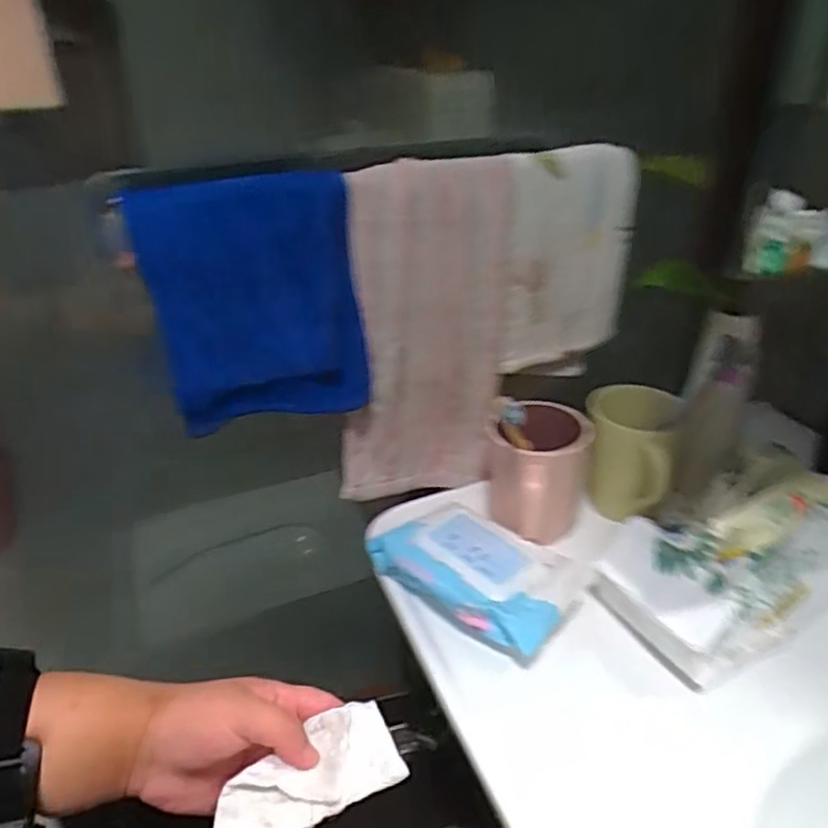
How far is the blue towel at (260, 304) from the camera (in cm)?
52.8
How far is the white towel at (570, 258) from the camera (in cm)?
61.4
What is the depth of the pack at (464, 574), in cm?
53.1
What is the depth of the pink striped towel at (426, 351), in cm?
59.9
